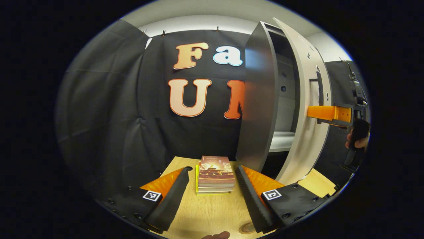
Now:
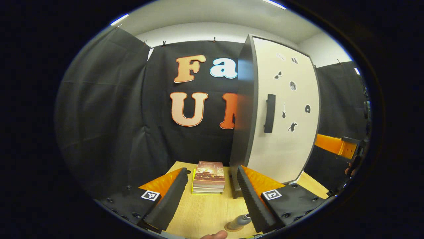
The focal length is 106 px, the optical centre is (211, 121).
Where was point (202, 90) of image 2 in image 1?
[205, 77]
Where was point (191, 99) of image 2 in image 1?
[192, 86]
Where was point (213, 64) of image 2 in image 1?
[216, 51]
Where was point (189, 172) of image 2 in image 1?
[190, 168]
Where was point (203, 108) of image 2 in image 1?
[205, 96]
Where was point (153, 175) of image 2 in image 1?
[148, 172]
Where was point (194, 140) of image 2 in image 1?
[196, 132]
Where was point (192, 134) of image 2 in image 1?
[193, 125]
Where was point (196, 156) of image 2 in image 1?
[198, 151]
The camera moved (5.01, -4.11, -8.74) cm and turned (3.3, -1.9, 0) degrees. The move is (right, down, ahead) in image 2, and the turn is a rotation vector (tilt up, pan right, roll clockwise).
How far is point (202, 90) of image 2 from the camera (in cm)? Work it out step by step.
In image 1: (205, 77)
Lens distortion: too large to triangulate
Depth ≈ 84.1 cm
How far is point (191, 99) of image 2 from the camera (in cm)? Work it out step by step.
In image 1: (192, 86)
Lens distortion: too large to triangulate
Depth ≈ 84.9 cm
